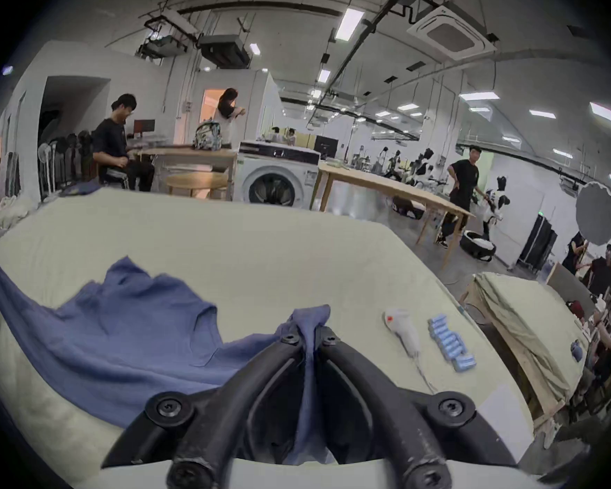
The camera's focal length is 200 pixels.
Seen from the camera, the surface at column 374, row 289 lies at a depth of 0.5 metres.
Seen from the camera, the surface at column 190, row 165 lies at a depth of 1.4 metres.
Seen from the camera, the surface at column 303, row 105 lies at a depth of 7.0 metres.
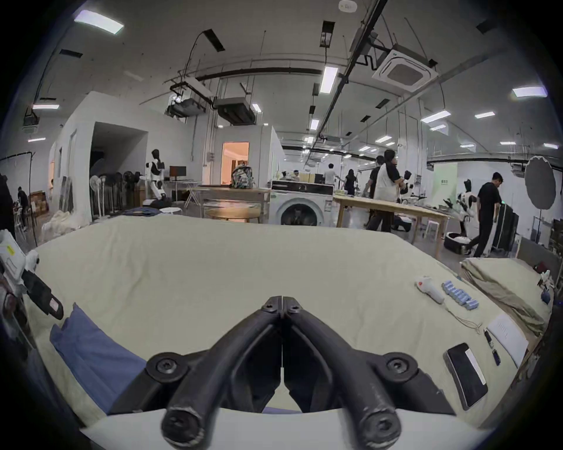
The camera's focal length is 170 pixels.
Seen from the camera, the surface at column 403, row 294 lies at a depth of 0.4 metres.
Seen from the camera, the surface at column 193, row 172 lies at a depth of 5.6 metres.
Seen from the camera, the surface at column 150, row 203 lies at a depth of 3.0 metres.
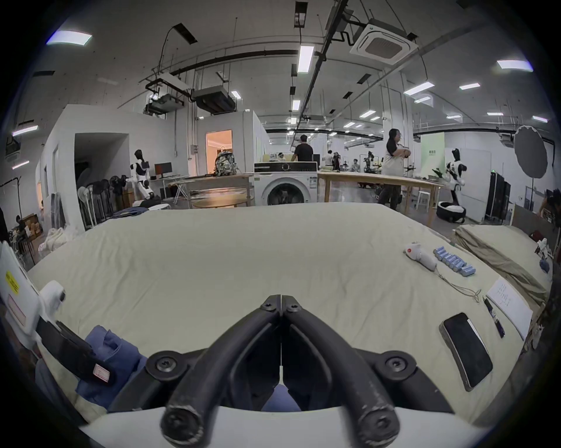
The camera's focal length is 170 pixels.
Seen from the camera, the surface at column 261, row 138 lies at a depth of 7.2 metres.
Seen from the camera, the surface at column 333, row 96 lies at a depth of 7.0 metres.
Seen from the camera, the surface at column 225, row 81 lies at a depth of 5.2 metres.
